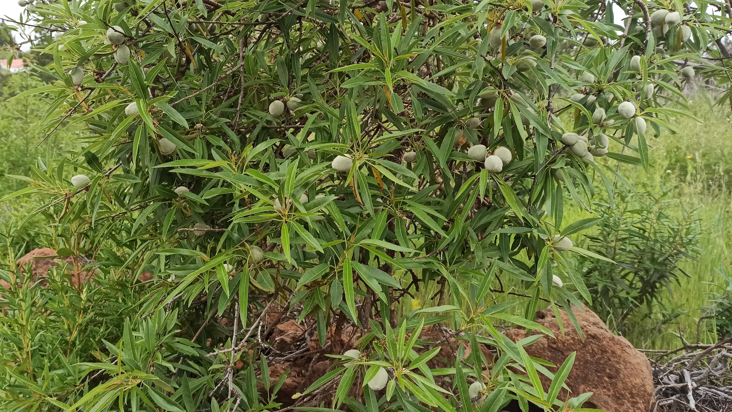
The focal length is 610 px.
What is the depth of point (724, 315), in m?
1.442
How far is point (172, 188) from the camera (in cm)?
89.2
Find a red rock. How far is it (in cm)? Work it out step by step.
Location: (596, 366)
Endpoints: (537, 317), (648, 408)
Size in the image = sqrt((648 - 537)^2 + (408 - 317)^2) = 144 px
True size: about 27.0 cm
Distance = focal length * true size / size in the image = 610 * 27.0 / 144 = 114.4 cm
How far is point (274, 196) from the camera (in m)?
0.737
